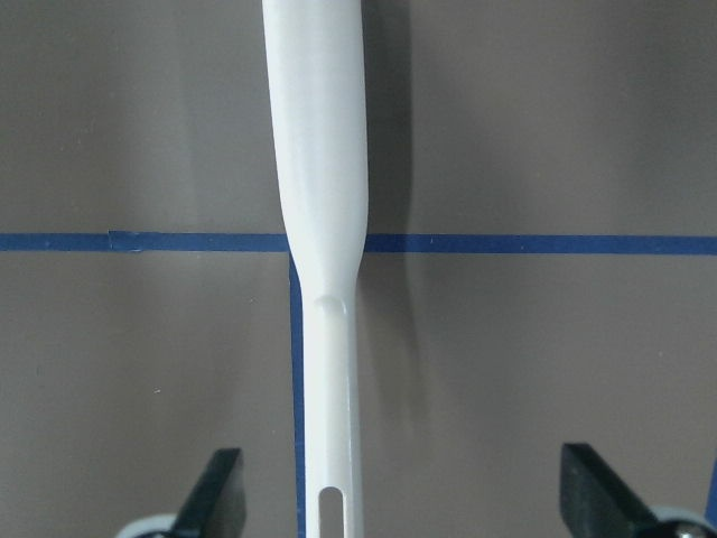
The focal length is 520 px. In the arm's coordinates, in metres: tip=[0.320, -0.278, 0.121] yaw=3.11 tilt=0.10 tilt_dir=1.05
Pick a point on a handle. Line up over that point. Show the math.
Handle: pixel (319, 169)
Going straight down, the gripper lands at: (394, 333)
Offset right in the picture ≈ -0.030 m
Offset up in the picture ≈ 0.088 m
Picture right, in the arm's axes = (cos(yaw), sin(yaw)) = (cos(3.11), sin(3.11)) = (-1.000, 0.032)
Picture up, in the arm's axes = (-sin(yaw), cos(yaw)) = (-0.032, -1.000)
Move = offset right · picture right + offset up · picture up = -0.030 · (-1.000, 0.032) + 0.088 · (-0.032, -1.000) = (0.027, -0.089) m
Goal = tip + move = (0.320, -0.278) + (0.027, -0.089) = (0.347, -0.367) m
Length of the move = √(0.027² + (-0.089)²) = 0.093 m
Lined up already (within 0.02 m)? 0.093 ≥ 0.02, so no
